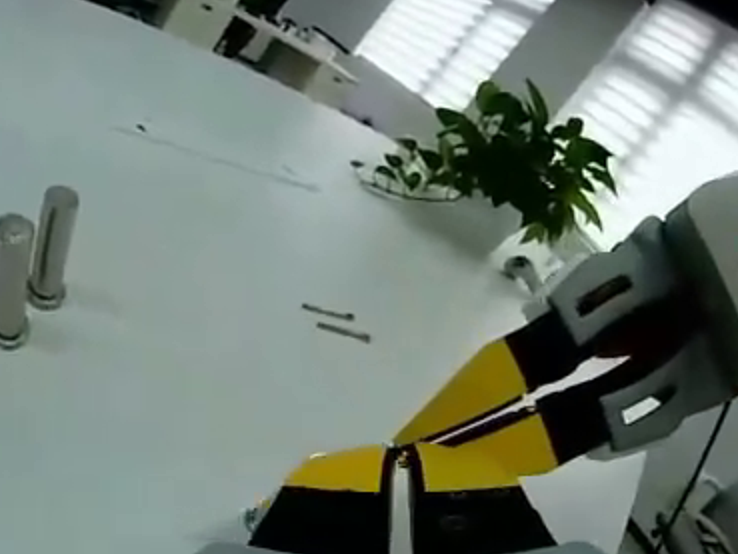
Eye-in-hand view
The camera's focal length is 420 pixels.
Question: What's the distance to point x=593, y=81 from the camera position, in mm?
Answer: 2251 millimetres

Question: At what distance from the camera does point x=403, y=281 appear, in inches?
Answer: 20.1 inches

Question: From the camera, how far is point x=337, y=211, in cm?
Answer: 55.8 centimetres

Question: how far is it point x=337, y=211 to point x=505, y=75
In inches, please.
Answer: 106.2 inches

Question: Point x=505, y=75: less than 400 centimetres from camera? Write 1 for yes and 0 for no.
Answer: 1

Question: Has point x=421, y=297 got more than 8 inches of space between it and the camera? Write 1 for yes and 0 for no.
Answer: 1

